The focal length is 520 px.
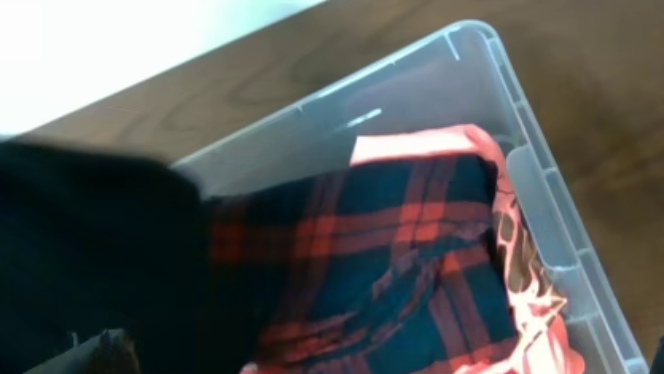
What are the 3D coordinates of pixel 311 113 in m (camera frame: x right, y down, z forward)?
(-0.015, -0.059, 0.423)

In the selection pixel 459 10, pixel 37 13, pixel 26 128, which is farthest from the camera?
pixel 26 128

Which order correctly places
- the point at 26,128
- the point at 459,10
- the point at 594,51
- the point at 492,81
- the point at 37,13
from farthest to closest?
the point at 26,128 → the point at 37,13 → the point at 459,10 → the point at 594,51 → the point at 492,81

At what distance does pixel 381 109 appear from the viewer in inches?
16.30

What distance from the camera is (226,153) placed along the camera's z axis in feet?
1.516

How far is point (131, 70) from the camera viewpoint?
30.76 inches

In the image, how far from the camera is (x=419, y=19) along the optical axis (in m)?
0.563

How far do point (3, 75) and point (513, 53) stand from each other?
71.3 centimetres

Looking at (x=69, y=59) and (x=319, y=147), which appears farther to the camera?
(x=69, y=59)

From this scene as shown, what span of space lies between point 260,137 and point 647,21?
0.351 m

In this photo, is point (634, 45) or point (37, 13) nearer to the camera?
point (634, 45)

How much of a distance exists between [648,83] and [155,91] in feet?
2.088

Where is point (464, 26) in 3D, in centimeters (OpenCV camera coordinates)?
(9.2, -11.1, 34.8)

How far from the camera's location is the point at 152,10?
2.239ft

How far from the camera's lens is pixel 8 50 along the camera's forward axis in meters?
0.748

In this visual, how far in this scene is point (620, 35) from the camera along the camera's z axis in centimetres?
42.9

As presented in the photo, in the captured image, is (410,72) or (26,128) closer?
(410,72)

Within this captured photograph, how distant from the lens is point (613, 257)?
36.0cm

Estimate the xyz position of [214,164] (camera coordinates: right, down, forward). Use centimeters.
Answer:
(-10.2, -2.0, 47.3)

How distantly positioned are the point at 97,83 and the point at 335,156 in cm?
50.9

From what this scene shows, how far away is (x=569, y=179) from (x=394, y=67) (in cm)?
16.9

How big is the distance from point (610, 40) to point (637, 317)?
0.244 metres

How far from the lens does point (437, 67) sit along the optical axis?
1.244ft
